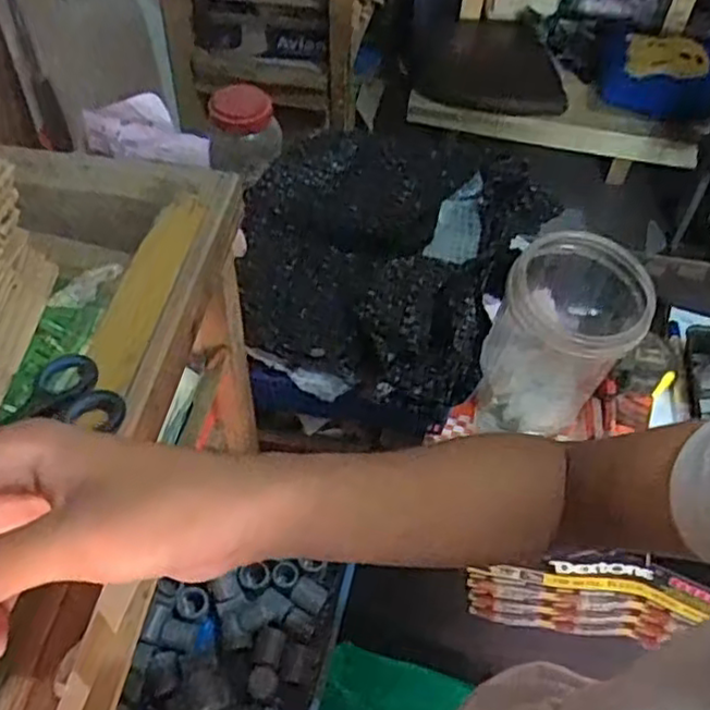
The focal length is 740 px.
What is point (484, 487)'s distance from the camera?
0.391m

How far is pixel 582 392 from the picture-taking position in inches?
32.66

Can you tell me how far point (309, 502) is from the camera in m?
0.308

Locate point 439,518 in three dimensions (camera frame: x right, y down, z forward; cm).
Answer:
(4.2, 8.1, 36.5)

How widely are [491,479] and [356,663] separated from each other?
0.923m

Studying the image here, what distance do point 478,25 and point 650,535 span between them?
5.810 feet

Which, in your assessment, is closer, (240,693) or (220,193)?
(220,193)

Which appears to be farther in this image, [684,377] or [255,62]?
[255,62]

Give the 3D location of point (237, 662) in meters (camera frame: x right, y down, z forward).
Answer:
(-0.120, 0.316, 0.759)

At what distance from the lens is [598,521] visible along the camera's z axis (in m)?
0.417

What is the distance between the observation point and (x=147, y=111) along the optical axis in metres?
0.581

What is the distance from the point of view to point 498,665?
4.212 feet

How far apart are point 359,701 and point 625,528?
89.3 cm

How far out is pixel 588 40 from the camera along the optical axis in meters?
2.025

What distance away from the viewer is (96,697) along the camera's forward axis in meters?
0.566

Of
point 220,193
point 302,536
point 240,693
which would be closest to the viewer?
point 302,536

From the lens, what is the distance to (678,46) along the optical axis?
5.604ft

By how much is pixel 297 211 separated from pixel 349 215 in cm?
6.6

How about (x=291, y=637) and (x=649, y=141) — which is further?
(x=649, y=141)

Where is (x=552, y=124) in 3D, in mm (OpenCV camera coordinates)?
(498, -580, 1863)

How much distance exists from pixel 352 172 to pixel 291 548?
0.667 meters

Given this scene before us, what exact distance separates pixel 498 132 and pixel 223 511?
1896mm

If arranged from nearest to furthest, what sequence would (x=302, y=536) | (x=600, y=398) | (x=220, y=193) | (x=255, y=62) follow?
(x=302, y=536)
(x=220, y=193)
(x=600, y=398)
(x=255, y=62)
